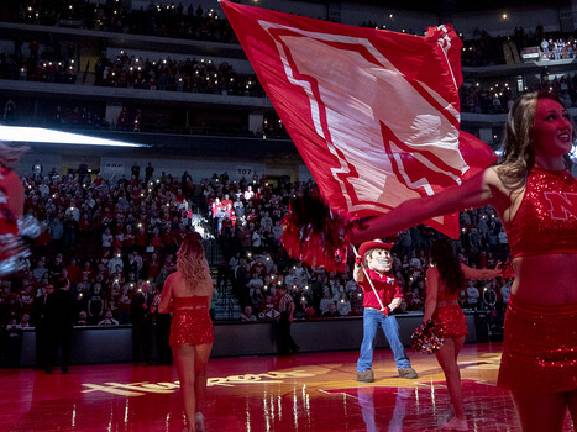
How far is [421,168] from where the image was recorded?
5.54 meters

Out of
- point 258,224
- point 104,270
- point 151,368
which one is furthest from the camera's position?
point 258,224

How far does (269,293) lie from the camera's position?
17.2 meters

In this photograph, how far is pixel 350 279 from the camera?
58.3ft

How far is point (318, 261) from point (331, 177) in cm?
185

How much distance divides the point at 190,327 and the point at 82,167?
20.0m

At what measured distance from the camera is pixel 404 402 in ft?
26.5

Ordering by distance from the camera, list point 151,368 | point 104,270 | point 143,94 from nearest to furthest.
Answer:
point 151,368 < point 104,270 < point 143,94

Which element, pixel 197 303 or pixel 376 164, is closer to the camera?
pixel 376 164

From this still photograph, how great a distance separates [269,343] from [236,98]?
1319 centimetres

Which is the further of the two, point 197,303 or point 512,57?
point 512,57

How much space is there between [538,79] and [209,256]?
59.0 feet

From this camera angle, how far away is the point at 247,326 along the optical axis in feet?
53.2

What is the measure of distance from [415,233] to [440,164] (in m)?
15.9

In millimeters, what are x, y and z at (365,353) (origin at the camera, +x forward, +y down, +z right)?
(10702, 2151, 1251)

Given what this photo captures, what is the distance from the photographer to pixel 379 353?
15.9 metres

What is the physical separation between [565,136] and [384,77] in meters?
3.13

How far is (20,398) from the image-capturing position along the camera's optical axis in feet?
33.6

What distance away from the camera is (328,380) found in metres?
10.7

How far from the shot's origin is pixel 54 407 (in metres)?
9.13

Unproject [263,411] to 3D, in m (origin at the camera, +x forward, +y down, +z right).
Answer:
(7.98, 2.22, -0.24)

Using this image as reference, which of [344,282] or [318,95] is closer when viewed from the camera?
[318,95]

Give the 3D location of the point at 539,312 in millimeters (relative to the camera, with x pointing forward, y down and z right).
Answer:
(2526, 375, 976)
